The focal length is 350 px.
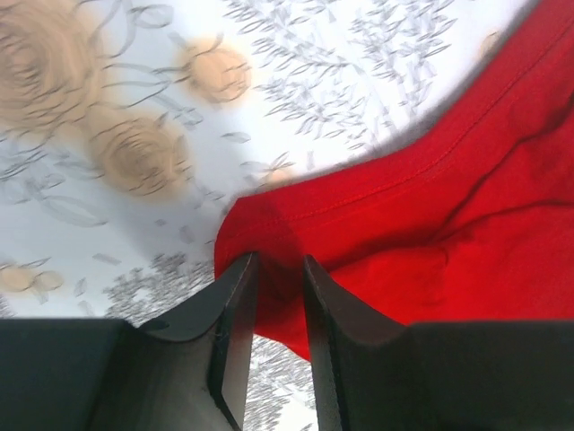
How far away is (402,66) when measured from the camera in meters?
0.13

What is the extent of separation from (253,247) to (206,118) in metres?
0.05

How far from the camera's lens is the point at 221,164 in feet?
0.43

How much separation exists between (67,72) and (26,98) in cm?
1.5

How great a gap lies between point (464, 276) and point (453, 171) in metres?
0.06

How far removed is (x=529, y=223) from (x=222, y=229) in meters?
0.14

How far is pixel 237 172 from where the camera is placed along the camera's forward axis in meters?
0.13

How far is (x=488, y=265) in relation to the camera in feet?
0.56

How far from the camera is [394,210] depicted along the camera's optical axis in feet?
0.49

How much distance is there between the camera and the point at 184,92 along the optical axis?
11.6cm

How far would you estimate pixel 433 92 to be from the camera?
0.454ft

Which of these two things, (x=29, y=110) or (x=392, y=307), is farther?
(x=392, y=307)

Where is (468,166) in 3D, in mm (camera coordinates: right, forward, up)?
(80, 149, 22)

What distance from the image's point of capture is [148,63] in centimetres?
10.9

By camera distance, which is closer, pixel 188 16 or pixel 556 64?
pixel 188 16

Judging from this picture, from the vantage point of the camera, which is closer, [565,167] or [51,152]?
[51,152]

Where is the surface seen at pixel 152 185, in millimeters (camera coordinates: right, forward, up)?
(-46, 127, 12)

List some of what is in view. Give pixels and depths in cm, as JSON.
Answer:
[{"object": "red cloth", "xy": [430, 224], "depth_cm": 15.8}]
